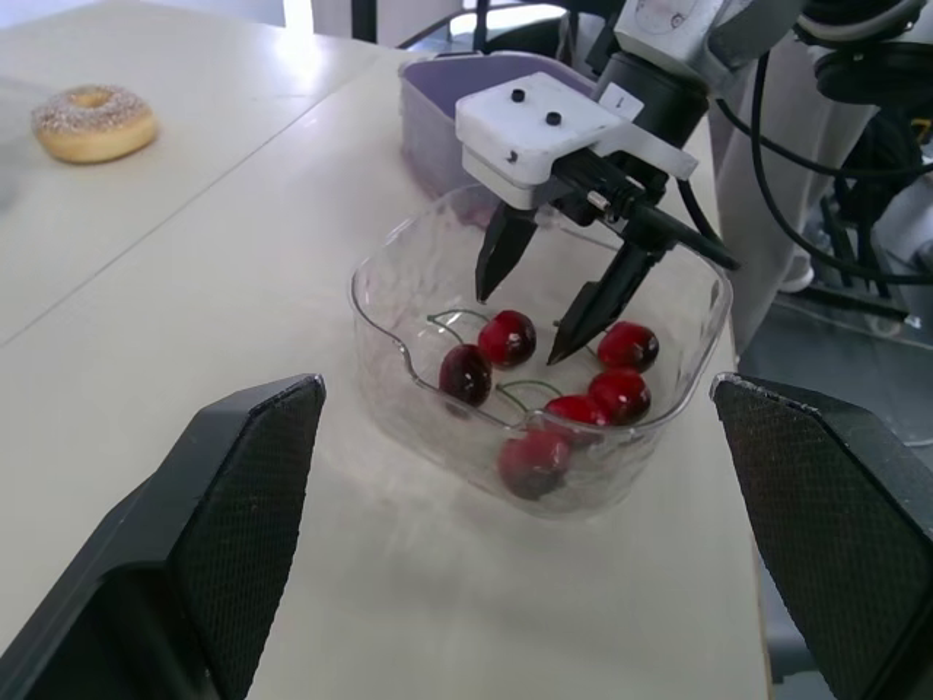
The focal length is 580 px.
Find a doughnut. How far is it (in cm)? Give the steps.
Pixel: (92, 123)
Endpoints: (40, 141), (148, 105)
Apparent size = √((148 - 40)² + (141 - 105)²) = 114 px
Physical size ≈ 8.3 cm
Depth = focal length × physical size / apparent size = 580 × 8.3 / 114 = 42.2 cm
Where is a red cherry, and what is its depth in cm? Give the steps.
Pixel: (506, 341)
Endpoints: (492, 318), (525, 360)
Apparent size = √((525 - 492)² + (360 - 318)²) = 53 px
Physical size ≈ 2.9 cm
Depth = focal length × physical size / apparent size = 580 × 2.9 / 53 = 31.7 cm
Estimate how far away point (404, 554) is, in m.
0.236
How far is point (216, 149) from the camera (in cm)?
47.5
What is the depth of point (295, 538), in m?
0.087
